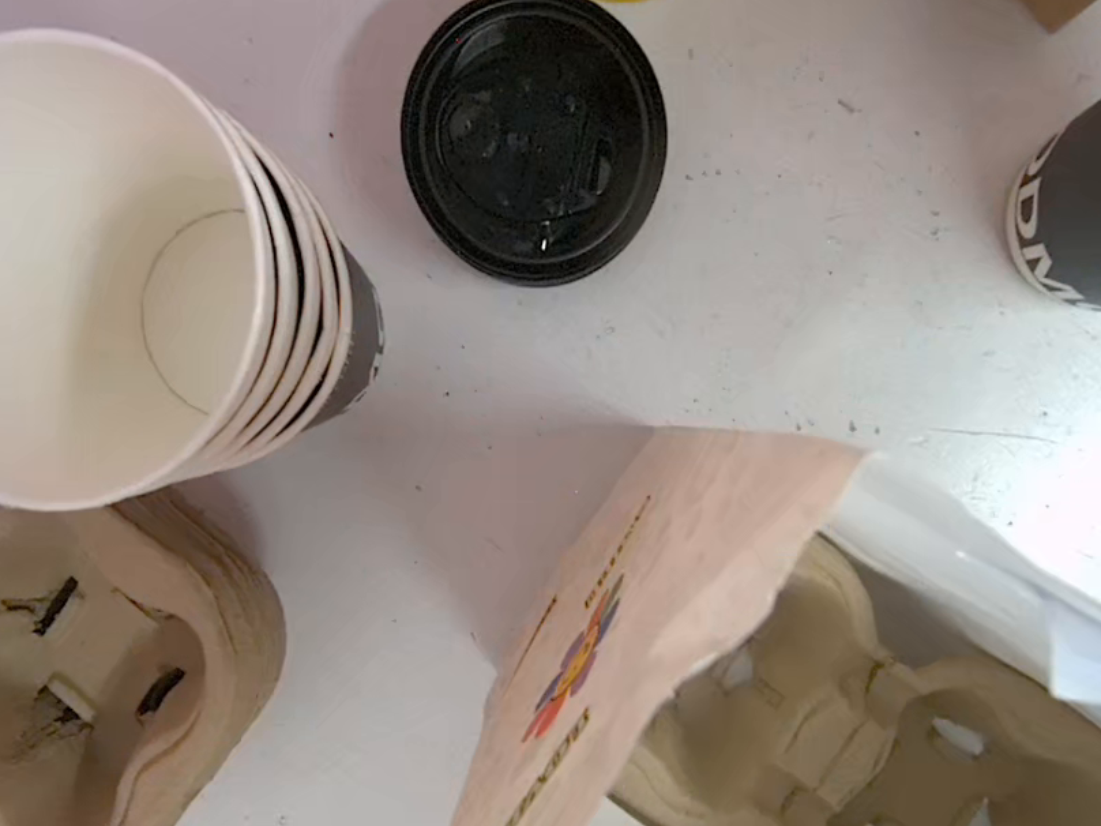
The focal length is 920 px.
1. After a horizontal flip of the picture, would the loose black lid sit further to the left or right than the carrier?
Right
2. Pushing the carrier leftward: does that bring it nearer the image centre?
Yes
